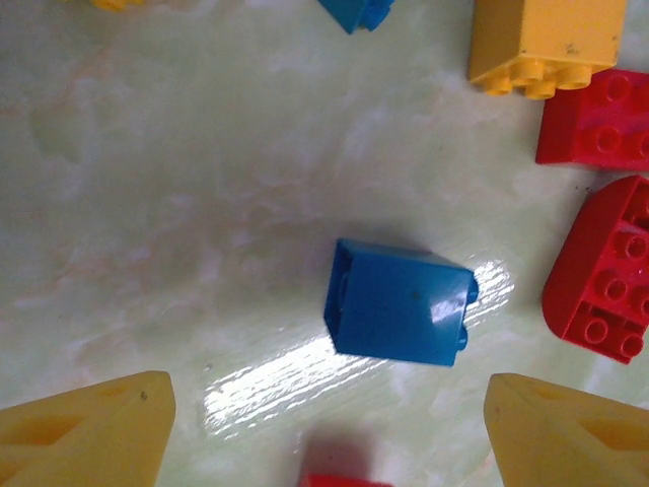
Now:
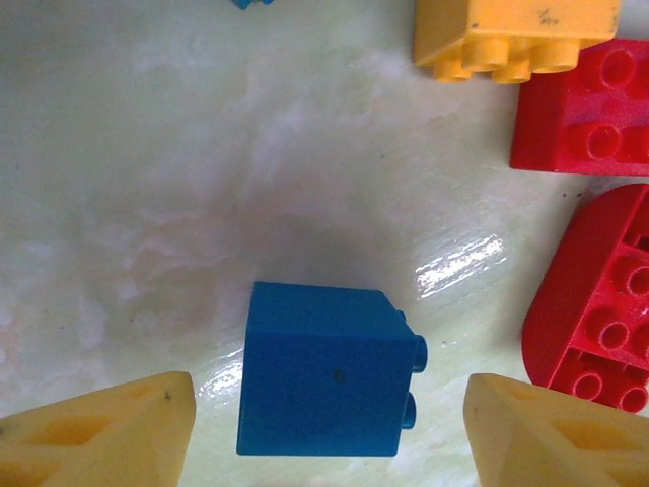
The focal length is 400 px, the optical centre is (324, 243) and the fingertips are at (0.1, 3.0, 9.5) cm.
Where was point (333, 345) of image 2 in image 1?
[413, 270]
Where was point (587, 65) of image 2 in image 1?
[596, 85]
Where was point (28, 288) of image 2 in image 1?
[166, 230]
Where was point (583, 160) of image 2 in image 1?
[593, 154]
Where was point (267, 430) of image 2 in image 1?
[358, 333]
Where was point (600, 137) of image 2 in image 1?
[606, 136]
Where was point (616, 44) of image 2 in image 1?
[616, 72]
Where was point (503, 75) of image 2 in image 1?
[534, 91]
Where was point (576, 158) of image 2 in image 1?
[588, 152]
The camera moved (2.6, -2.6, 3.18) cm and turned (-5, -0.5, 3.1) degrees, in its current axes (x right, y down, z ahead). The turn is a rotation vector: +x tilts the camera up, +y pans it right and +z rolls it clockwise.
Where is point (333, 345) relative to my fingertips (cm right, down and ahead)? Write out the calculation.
In image 1: (413, 270)
Lens distortion: small
Corrected for the turn = (413, 270) rotated by (5, 0.5, -3.1) degrees = (417, 230)
Disparity in y = 230 - 345 = -115 px
Pixels from centre = 230 - 243 = -13 px
Depth = (focal length * move down - pixels from centre * move ahead) / disparity = (400 * (-2.6) - (-13) * 3.18) / (-115) = (-1040 - (-41.34)) / (-115) = -998.66 / (-115) = 8.7 cm
Right of the camera = (x - centre x) * depth / focal length = (333 - 324) * 8.7 / 400 = 0.2 cm
Down from the camera = (y - centre y) * depth / focal length = (345 - 243) * 8.7 / 400 = 2.2 cm
Offset = (right, down, depth) - fingertips = (0.2, 2.2, 8.7) - (0.1, 3.0, 9.5) = (0.1, -0.8, -0.8) cm
Between the fingers? maybe
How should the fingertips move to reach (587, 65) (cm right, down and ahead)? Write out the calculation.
In image 1: (596, 85)
Lens distortion: small
Corrected for the turn = (596, 85) rotated by (5, 0.5, -3.1) degrees = (602, 26)
Disparity in y = 26 - 65 = -39 px
Pixels from centre = 26 - 243 = -217 px
Depth = (focal length * move down - pixels from centre * move ahead) / disparity = (400 * (-2.6) - (-217) * 3.18) / (-39) = (-1040 - (-690.06)) / (-39) = -349.94 / (-39) = 9.0 cm
Right of the camera = (x - centre x) * depth / focal length = (587 - 324) * 9.0 / 400 = 5.9 cm
Down from the camera = (y - centre y) * depth / focal length = (65 - 243) * 9.0 / 400 = -4.0 cm
Offset = (right, down, depth) - fingertips = (5.9, -4.0, 9.0) - (0.1, 3.0, 9.5) = (5.8, -7.0, -0.5) cm
Between the fingers? no
